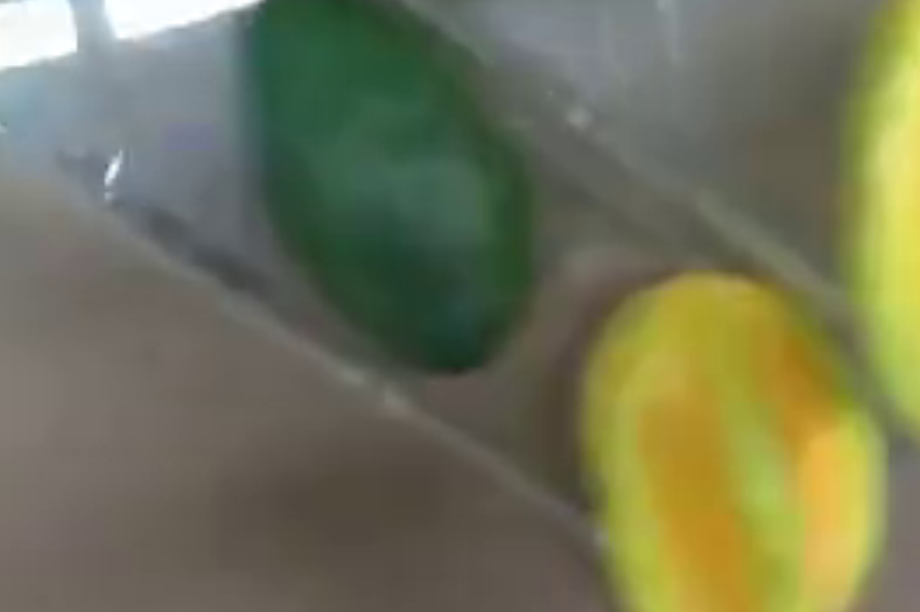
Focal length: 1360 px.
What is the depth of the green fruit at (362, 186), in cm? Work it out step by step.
True size ≈ 5.3 cm
Edges: (281, 240), (480, 110)
Apparent size = √((480 - 281)² + (240 - 110)²) = 238 px
Depth = focal length × true size / apparent size = 1360 × 5.3 / 238 = 30.3 cm
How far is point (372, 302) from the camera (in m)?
0.305
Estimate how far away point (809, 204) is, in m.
0.385
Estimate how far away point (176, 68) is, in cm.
36.2
